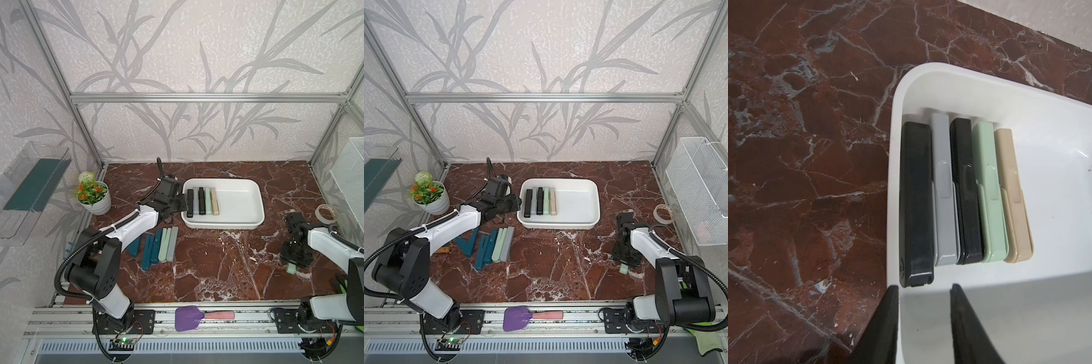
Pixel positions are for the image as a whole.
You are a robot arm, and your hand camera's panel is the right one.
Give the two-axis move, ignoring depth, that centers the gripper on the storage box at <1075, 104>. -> Right by 6.9 inches, then up by 2.2 inches
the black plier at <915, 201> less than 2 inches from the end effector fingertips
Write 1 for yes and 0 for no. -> 0
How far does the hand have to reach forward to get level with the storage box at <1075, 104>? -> 7.3 inches
